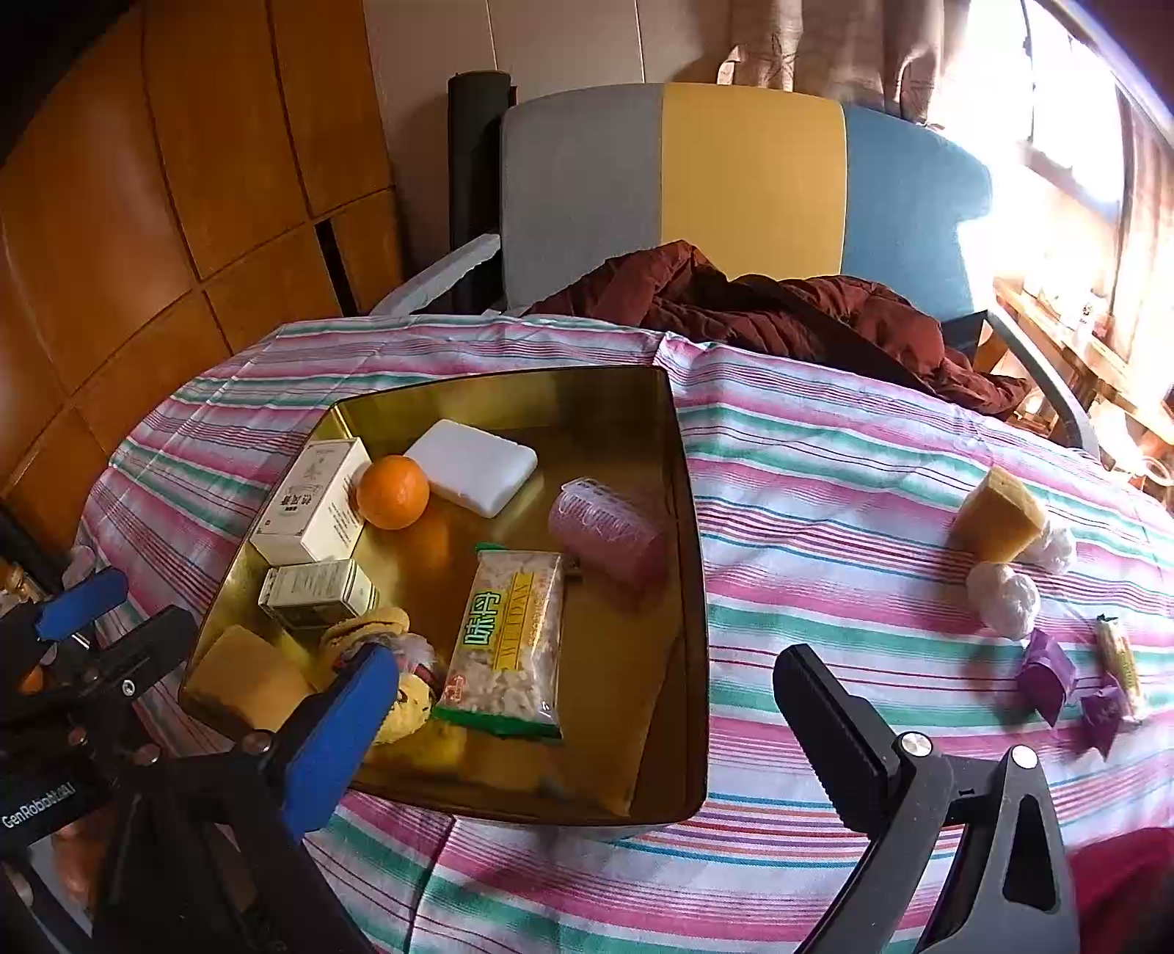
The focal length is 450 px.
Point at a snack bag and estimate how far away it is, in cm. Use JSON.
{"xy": [503, 674], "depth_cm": 19.3}
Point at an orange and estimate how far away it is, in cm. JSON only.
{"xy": [393, 488], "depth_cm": 27.1}
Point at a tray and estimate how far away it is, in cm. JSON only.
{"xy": [633, 667], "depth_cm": 22.0}
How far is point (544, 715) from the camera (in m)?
0.183
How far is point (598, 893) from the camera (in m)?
0.143
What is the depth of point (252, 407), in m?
0.476
